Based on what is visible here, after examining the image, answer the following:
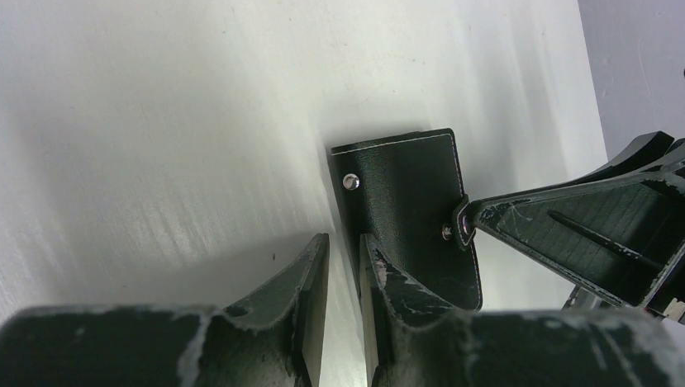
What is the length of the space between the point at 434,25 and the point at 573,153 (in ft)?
0.789

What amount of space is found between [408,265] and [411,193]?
0.035 meters

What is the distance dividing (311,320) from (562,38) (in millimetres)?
411

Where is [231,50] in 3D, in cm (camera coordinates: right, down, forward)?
(-4.1, -5.3, 13.3)

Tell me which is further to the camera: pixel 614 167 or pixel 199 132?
pixel 614 167

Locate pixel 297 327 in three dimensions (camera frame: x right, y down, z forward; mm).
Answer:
(-9, 27, 73)

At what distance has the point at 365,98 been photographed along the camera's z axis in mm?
176

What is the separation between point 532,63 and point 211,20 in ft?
0.949

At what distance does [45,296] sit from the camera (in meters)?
0.094

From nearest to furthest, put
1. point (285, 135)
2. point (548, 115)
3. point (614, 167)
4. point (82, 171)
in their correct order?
point (82, 171), point (285, 135), point (614, 167), point (548, 115)

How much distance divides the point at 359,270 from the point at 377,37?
0.119 metres

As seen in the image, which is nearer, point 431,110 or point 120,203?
point 120,203

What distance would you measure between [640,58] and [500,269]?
1.304ft

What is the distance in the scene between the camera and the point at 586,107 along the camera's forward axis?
0.402 metres

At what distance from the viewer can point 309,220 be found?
150 millimetres

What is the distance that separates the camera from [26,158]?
9.4 centimetres

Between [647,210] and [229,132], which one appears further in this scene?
[647,210]

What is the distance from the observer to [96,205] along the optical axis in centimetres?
10.3

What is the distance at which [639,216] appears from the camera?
16.1 centimetres

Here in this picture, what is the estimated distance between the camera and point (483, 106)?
252 mm

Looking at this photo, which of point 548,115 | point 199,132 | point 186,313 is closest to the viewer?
point 186,313

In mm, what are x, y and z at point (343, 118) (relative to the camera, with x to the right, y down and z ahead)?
(0, -35, 166)

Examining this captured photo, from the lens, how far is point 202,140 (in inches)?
4.87
